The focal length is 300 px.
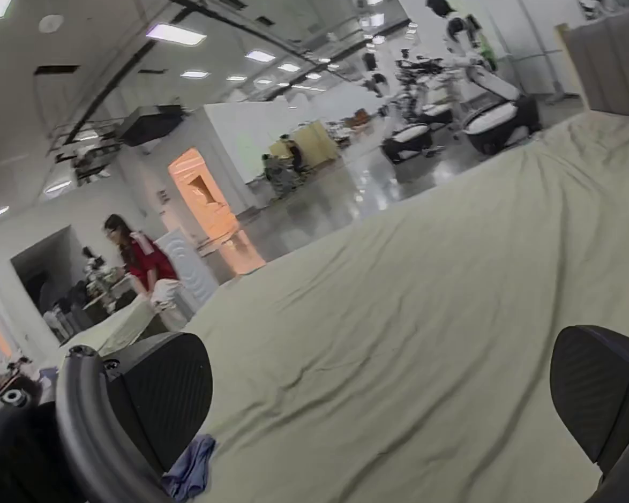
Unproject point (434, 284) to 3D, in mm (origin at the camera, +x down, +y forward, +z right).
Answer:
(77, 615, 251)

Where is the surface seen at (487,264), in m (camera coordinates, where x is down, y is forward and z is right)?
(0.038, 0.553, 0.346)

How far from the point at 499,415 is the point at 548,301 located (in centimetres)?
20.3

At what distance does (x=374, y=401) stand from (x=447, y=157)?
315.2 cm

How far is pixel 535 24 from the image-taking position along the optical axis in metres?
1.937

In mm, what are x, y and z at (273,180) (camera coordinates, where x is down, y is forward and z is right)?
(-1692, 7337, -1033)

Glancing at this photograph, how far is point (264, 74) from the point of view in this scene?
7.811 meters

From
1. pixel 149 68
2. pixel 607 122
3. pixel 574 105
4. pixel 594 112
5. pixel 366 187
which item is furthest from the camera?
pixel 149 68

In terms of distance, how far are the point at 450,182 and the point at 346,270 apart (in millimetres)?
533

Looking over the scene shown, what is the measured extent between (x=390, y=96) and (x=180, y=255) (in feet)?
10.366

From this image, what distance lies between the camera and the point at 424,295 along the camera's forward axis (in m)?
0.603

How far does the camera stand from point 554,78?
223.4 cm

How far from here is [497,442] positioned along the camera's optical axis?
277 millimetres

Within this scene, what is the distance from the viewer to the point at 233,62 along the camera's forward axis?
762.4 centimetres

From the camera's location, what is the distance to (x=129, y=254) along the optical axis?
2.308m

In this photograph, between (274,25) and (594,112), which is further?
(274,25)

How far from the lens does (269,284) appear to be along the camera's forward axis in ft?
3.986

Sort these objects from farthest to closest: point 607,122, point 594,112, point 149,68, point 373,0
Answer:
point 149,68
point 373,0
point 594,112
point 607,122

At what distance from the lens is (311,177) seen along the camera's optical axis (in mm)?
7796

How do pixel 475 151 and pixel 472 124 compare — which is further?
pixel 475 151

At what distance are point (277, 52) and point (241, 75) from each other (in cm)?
132.2

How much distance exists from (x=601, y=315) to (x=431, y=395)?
0.269 metres

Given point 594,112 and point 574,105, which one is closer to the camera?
point 594,112
